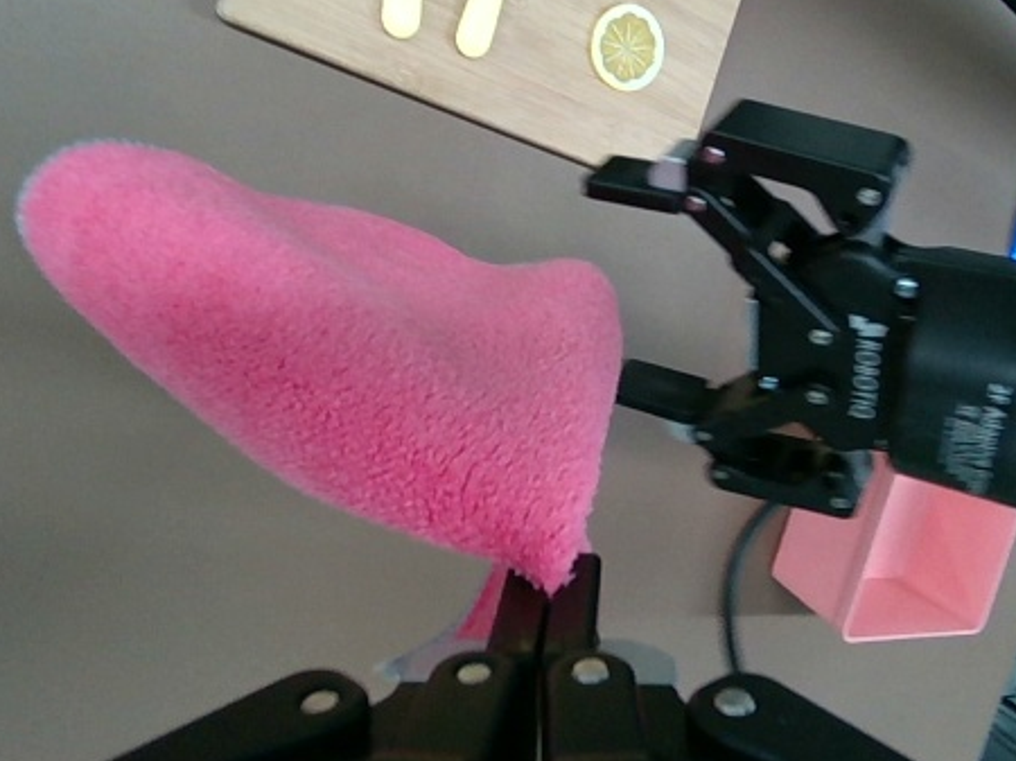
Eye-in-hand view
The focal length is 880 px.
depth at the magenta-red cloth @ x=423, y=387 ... 15.3 cm
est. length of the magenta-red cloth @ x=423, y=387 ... 10.3 cm
